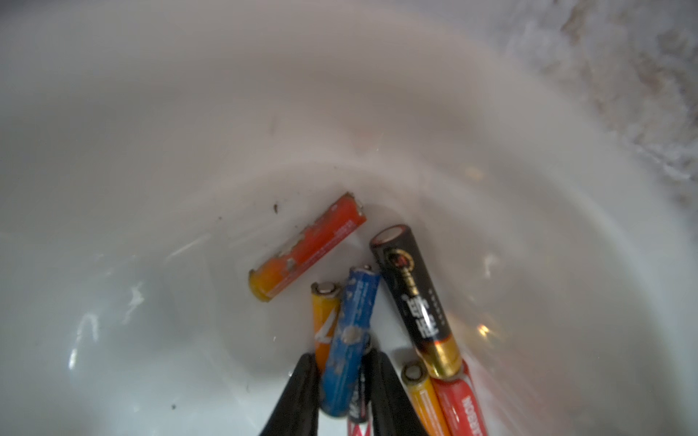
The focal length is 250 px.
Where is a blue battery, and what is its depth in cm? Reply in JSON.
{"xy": [340, 374], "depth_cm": 7.7}
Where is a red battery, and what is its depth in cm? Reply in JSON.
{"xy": [459, 404], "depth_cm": 8.4}
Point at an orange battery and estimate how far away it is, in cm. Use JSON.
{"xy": [340, 220], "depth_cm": 8.0}
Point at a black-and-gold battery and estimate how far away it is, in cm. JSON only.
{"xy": [393, 244], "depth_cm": 7.7}
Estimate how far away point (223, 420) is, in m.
0.100
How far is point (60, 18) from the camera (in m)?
0.071
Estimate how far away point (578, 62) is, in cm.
7.6
